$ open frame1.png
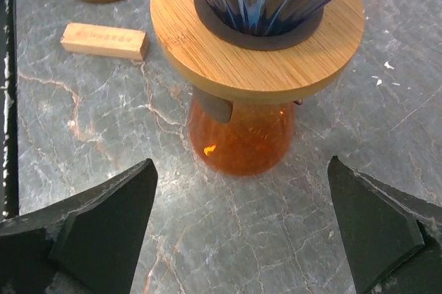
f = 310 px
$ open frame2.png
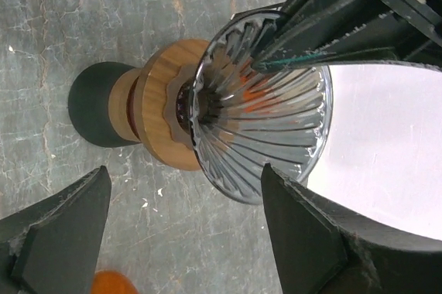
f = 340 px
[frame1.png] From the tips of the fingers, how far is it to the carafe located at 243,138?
About 65 millimetres from the carafe located at 243,138.

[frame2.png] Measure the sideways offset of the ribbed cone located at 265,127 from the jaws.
Maybe 54 millimetres to the right.

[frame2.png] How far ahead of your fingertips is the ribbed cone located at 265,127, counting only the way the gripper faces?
66 millimetres along the approach axis.

